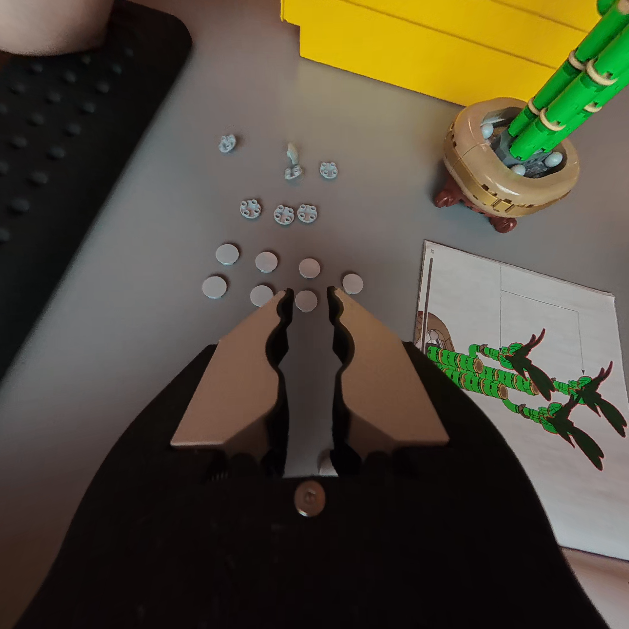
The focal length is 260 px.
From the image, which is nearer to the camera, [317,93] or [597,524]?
[597,524]

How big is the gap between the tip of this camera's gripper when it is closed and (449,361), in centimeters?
11.8

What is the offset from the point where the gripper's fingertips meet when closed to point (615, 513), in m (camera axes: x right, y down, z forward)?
(0.197, 0.143, 0.018)

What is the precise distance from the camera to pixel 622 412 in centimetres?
20.1

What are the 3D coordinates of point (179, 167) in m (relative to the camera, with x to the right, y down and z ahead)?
(-0.106, -0.115, 0.207)

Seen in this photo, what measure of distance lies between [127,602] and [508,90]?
1.325 feet

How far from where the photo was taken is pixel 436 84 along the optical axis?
0.27 m

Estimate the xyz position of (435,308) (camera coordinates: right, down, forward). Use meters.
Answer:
(0.094, -0.005, 0.204)

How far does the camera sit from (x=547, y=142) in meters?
0.18

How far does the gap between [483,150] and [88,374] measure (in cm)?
29.7

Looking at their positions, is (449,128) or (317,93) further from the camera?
(317,93)

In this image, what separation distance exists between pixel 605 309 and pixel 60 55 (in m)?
0.48

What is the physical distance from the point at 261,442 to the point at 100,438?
5.36 inches

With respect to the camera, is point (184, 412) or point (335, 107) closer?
point (184, 412)

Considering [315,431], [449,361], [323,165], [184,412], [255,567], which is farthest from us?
[323,165]

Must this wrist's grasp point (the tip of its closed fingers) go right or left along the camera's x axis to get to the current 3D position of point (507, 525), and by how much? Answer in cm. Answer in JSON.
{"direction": "right", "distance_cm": 3.8}

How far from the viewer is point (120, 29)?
21.3cm

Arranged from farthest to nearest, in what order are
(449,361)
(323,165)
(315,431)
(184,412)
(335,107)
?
(335,107) > (323,165) > (449,361) > (315,431) > (184,412)

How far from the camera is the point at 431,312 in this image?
20.3 centimetres

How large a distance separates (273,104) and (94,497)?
296mm

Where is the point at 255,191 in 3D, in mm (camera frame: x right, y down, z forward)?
(-47, -99, 212)

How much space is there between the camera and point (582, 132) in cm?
29.9

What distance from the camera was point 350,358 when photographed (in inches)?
3.50

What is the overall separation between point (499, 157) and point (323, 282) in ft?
0.52

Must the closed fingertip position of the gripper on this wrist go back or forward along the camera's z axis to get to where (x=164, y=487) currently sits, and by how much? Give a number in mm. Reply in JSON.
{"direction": "back", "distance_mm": 98}

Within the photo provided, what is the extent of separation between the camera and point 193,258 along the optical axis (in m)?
0.19

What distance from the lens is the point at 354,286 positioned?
199mm
